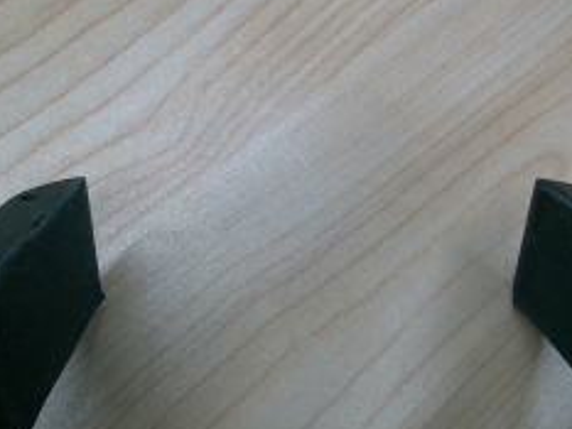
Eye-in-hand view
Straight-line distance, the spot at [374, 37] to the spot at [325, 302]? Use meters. About 0.067 m
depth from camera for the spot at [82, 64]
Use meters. About 0.124 m
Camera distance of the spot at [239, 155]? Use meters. About 0.116 m
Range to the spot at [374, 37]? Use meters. About 0.130 m
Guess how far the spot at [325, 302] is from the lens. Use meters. About 0.103 m
